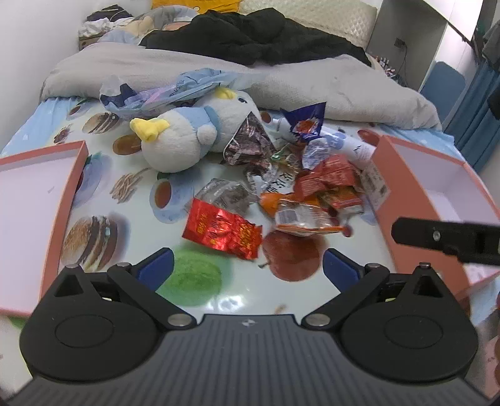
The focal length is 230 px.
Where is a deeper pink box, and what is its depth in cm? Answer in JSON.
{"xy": [437, 187], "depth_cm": 47.7}
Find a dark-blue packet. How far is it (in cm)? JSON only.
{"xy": [307, 122], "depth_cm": 41.3}
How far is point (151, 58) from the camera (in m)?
0.524
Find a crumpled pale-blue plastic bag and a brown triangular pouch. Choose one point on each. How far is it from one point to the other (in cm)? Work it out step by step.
Crumpled pale-blue plastic bag: pixel (162, 94), depth: about 34.1 cm
Brown triangular pouch: pixel (247, 141), depth: about 36.2 cm
Gap across the image: about 16.1 cm
Depth gap = 36.2 - 34.1 = 2.1 cm
Total distance = sqrt(gap across the image^2 + depth gap^2) = sqrt(16.1^2 + 2.1^2) = 16.2 cm
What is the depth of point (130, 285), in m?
0.074
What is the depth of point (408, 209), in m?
0.300
